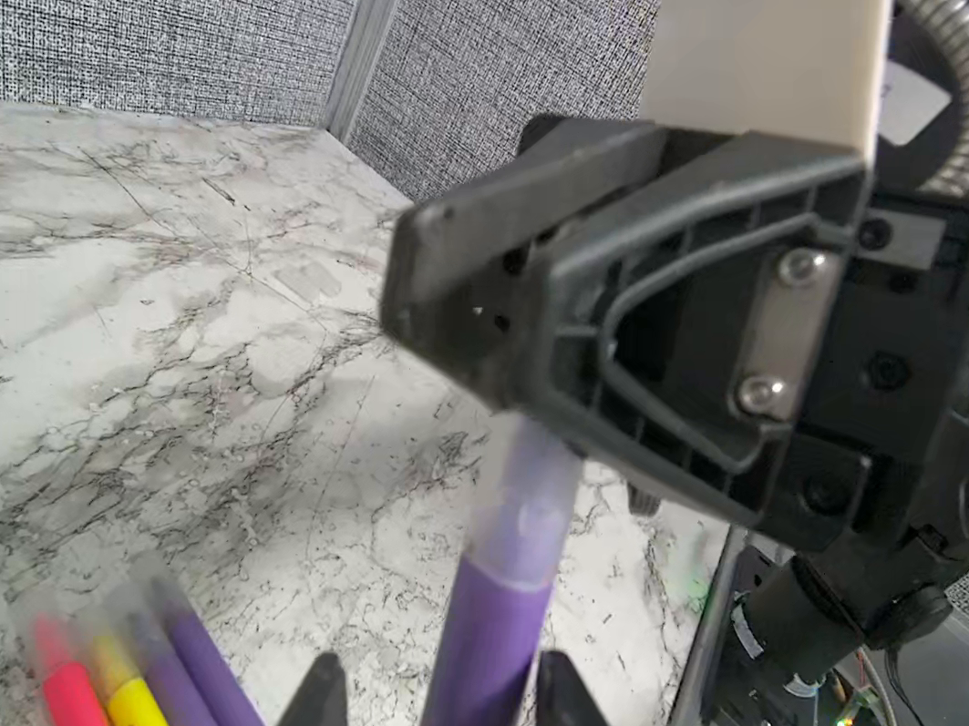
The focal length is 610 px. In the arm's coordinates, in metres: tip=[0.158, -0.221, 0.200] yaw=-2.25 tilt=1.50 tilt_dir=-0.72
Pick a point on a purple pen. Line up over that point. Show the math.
Purple pen: pixel (472, 684)
Spot straight below the gripper: (434, 678)
Error right in the image: about 0.000 m
Error up in the image: about -0.006 m
Image right, in the arm's axes = (cos(yaw), sin(yaw)) = (cos(-2.25), sin(-2.25)) = (-0.628, -0.778)
Image up, in the arm's axes = (-sin(yaw), cos(yaw)) = (0.778, -0.628)
Move = error right * image right + error up * image up = 0.000 * (-0.628, -0.778) + (-0.006) * (0.778, -0.628) = (-0.005, 0.004) m
New position = tip + move = (0.158, -0.221) + (-0.005, 0.004) = (0.153, -0.217) m
Length of the move = sqrt((-0.005)^2 + 0.004^2) = 0.006 m
Lined up before moving (within 0.02 m)? 0.006 < 0.02, so yes
